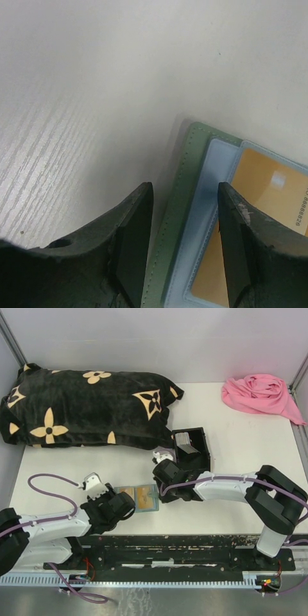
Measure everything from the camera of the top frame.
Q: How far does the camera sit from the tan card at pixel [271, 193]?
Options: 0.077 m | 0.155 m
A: 0.155 m
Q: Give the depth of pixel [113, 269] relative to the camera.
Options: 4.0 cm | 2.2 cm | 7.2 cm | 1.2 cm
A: 7.2 cm
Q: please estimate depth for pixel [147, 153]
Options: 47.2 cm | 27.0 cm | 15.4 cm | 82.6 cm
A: 15.4 cm
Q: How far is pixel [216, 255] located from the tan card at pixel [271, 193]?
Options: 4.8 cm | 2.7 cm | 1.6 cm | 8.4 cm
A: 4.8 cm
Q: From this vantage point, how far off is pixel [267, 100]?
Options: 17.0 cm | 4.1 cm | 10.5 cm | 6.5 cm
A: 17.0 cm
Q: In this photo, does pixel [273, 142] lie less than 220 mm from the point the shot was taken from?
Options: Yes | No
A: Yes
